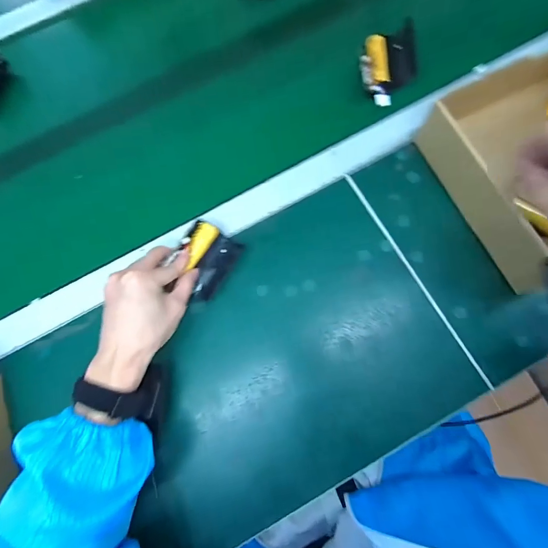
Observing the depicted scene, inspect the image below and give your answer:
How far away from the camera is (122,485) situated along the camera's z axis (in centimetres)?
28.5

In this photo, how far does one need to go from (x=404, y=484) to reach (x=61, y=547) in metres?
0.327

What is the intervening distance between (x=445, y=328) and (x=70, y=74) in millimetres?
649

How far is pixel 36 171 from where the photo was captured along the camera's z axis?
0.513 m

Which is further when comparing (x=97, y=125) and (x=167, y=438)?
(x=97, y=125)

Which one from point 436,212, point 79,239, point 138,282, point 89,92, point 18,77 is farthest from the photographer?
point 79,239

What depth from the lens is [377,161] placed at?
441mm

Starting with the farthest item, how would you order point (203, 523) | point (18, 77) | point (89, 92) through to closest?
point (89, 92), point (18, 77), point (203, 523)

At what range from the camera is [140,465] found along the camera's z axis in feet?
0.976

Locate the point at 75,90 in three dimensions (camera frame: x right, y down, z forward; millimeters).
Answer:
(-316, -292, 549)

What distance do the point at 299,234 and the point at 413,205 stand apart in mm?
145

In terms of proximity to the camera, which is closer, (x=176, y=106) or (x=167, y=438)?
(x=167, y=438)

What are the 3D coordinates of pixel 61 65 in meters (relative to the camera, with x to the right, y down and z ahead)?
(-0.325, -0.317, 0.525)

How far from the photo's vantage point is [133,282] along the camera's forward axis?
31.0 cm

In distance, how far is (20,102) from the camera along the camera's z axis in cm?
51.0

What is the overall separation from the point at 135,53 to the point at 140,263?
41.9cm

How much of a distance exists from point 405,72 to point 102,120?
0.430 meters

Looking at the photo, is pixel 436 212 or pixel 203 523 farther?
pixel 436 212

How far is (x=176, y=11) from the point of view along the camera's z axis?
0.541 m

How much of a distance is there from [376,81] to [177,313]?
0.384 meters

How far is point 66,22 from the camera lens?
50.7 centimetres

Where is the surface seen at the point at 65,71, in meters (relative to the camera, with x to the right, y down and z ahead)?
(-0.321, -0.312, 0.531)

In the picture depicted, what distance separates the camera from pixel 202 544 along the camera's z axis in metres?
0.347
